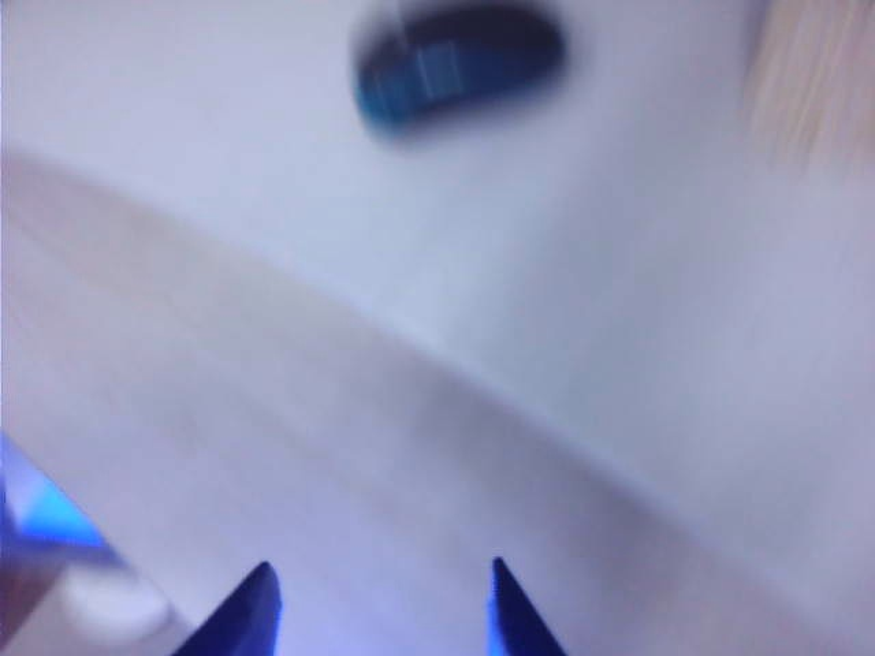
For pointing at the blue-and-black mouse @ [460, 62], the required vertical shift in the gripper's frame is up.
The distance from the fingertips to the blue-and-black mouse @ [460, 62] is 0.214 m.
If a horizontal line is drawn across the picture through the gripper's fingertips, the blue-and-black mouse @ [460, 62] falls above it.
